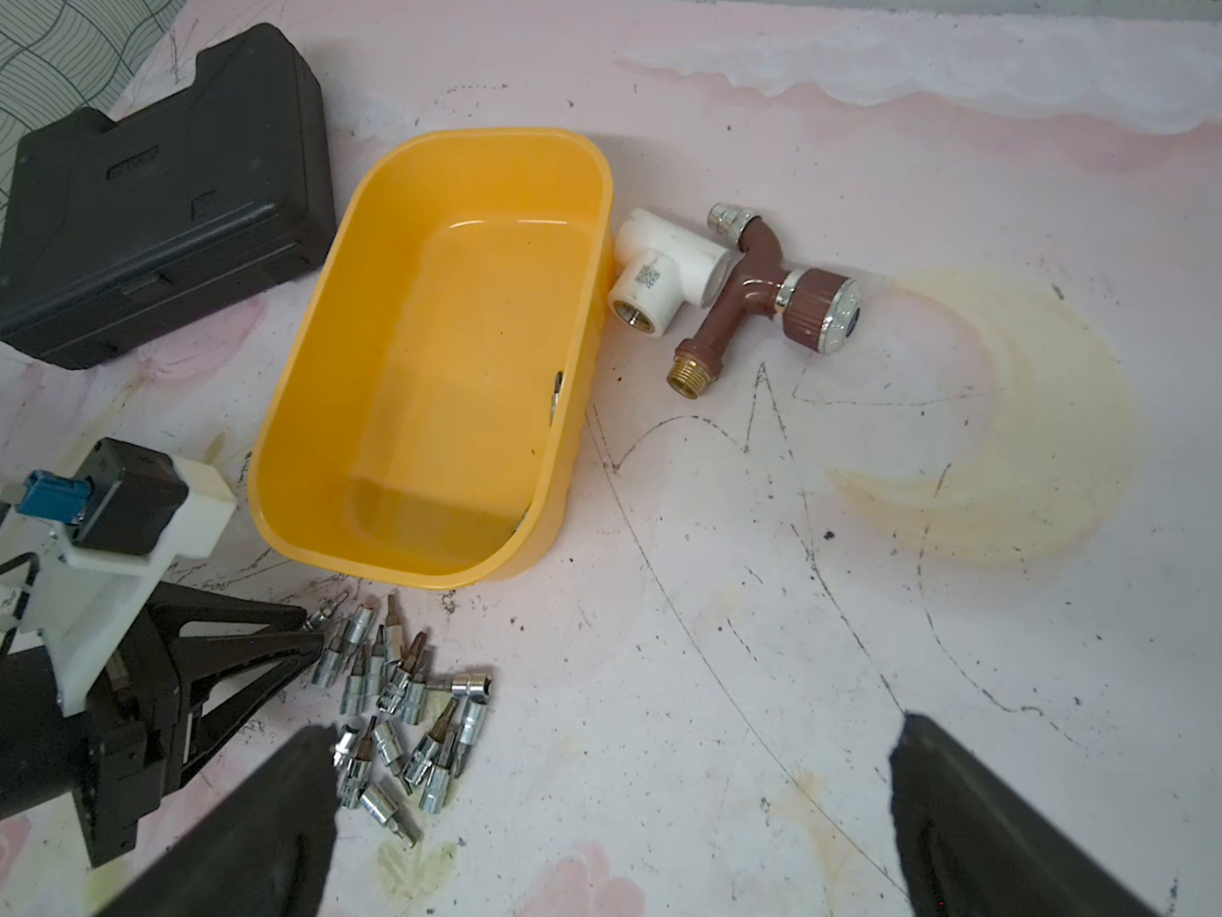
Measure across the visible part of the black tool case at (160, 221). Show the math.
Actual span ~ 15.4 cm
Opposite edges: (116, 122), (202, 316)
Span in the image = sqrt((202 - 116)**2 + (316 - 122)**2) = 212 px
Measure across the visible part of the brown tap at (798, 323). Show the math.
Actual span ~ 7.1 cm
Opposite edges: (715, 302), (848, 336)
Span in the image = sqrt((848 - 715)**2 + (336 - 302)**2) = 137 px
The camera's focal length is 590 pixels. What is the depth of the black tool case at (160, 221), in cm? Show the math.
Depth = focal length * actual span / span in the image = 590 * 15.4 / 212 = 42.9 cm
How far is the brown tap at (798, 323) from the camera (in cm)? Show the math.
Depth = focal length * actual span / span in the image = 590 * 7.1 / 137 = 30.6 cm
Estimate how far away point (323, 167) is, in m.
0.44
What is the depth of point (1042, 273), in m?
0.32
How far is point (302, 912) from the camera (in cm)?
8.5
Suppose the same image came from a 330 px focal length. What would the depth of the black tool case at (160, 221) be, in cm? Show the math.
Depth = focal length * actual span / span in the image = 330 * 15.4 / 212 = 24.0 cm
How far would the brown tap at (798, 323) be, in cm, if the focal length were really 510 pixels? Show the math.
Depth = focal length * actual span / span in the image = 510 * 7.1 / 137 = 26.4 cm
